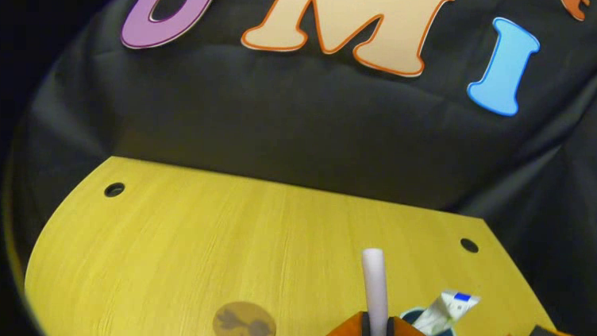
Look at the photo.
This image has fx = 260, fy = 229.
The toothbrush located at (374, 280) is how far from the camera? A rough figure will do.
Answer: About 5 in.
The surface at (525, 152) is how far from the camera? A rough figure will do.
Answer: About 19 in.
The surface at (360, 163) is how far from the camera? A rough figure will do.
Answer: About 22 in.
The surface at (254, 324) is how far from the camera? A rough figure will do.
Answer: About 11 in.
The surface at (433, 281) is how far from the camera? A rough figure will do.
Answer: About 15 in.
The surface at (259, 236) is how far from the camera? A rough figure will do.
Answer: About 18 in.
